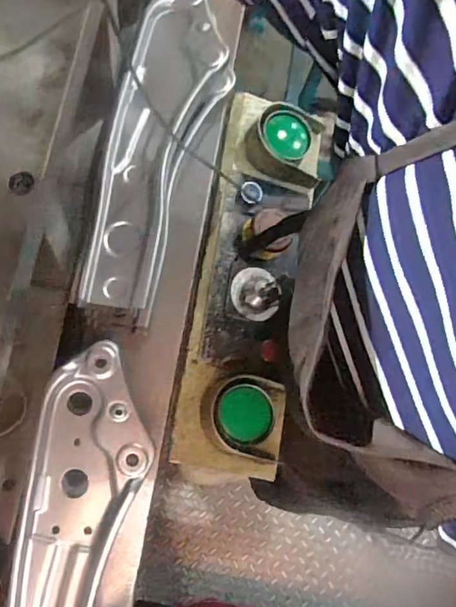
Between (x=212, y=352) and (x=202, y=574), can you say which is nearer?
(x=212, y=352)

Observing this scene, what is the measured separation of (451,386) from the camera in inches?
10.41

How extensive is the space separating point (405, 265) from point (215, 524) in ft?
3.783

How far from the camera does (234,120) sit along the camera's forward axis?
2.335ft

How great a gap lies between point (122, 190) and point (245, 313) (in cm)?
21.1

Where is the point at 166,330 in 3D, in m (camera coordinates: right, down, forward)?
(-0.077, 0.034, 0.599)

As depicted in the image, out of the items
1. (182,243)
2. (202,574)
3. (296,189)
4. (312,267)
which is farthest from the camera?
(202,574)

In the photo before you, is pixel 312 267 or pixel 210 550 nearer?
pixel 312 267

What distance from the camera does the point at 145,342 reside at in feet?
1.919

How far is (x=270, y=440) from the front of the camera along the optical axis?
60.0 cm

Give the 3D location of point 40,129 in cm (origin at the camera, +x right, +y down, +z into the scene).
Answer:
(-15.1, -13.7, 39.8)

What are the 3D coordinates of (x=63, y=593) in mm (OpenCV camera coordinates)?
(-153, 269, 437)

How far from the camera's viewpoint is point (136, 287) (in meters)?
0.556

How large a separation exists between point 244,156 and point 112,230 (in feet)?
0.772

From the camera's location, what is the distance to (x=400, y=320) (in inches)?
11.11

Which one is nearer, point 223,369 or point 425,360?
point 425,360

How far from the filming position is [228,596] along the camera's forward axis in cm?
117.2

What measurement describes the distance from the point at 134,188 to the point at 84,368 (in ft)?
0.731

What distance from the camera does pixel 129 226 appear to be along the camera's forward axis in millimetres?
572

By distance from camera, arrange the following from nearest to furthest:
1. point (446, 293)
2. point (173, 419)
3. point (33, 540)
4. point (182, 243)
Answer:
point (446, 293)
point (33, 540)
point (173, 419)
point (182, 243)

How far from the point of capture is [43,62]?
416 mm

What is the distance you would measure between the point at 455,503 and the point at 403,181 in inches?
6.59

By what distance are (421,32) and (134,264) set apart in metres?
0.397
